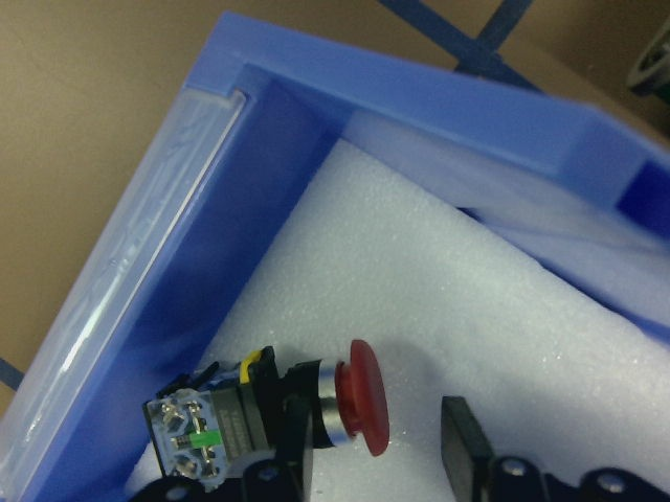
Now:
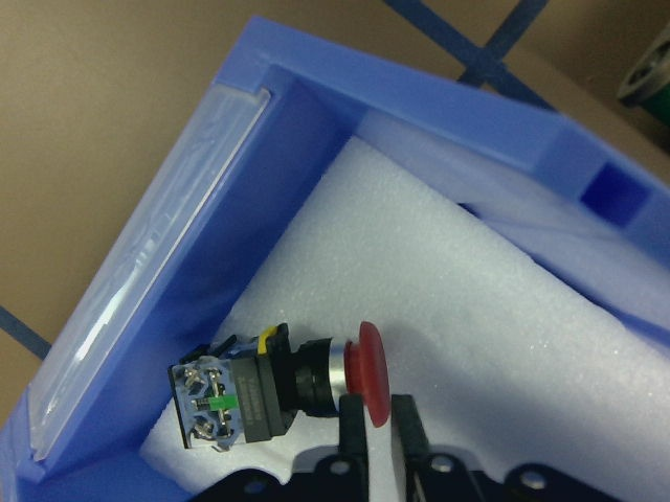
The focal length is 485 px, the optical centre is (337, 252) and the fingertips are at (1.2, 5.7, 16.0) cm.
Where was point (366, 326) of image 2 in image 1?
[358, 345]
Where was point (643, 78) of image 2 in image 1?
[656, 64]
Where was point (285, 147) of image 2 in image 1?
[265, 154]
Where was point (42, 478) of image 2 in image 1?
out of view
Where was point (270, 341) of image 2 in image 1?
[253, 368]
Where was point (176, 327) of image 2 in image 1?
[155, 355]
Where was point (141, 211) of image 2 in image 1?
[115, 224]
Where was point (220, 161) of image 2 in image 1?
[194, 171]
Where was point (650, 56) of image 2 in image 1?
[661, 40]
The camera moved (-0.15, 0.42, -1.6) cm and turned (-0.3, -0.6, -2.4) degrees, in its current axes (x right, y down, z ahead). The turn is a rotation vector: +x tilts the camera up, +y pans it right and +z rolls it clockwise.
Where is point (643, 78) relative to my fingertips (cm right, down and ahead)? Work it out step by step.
In image 1: (656, 64)
Lens distortion: small
Without the rotation = (656, 64) rotated by (0.3, 0.6, 2.4) degrees = (672, 73)
Shift in x = 672 - 643 = 29 px
Pixels from centre = 672 - 337 = 335 px
Depth = (focal length × move right - pixels from centre × move ahead) / shift = (485 × (-0.15) - 335 × (-1.6)) / 29 = (-72.75 - (-536)) / 29 = 463.25 / 29 = 16.0 cm
Right of the camera = (x - centre x) × depth / focal length = (643 - 337) × 16.0 / 485 = 10.1 cm
Down from the camera = (y - centre y) × depth / focal length = (78 - 252) × 16.0 / 485 = -5.7 cm
Offset = (right, down, depth) - fingertips = (10.1, -5.7, 16.0) - (1.2, 5.7, 16.0) = (8.9, -11.4, 0.0) cm
Is that point where the fingertips would close? no
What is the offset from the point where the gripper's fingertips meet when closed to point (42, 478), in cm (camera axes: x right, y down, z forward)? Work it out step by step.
In image 1: out of view, so can't triangulate
Depth by eye ≈ 17.9 cm
Right of the camera = (x - centre x) × depth / focal length = (42 - 337) × 17.9 / 485 = -10.9 cm
Down from the camera = (y - centre y) × depth / focal length = (478 - 252) × 17.9 / 485 = 8.3 cm
Offset = (right, down, depth) - fingertips = (-10.9, 8.3, 17.9) - (1.2, 5.7, 16.0) = (-12.1, 2.6, 1.9) cm
Is that point where the fingertips would close? no
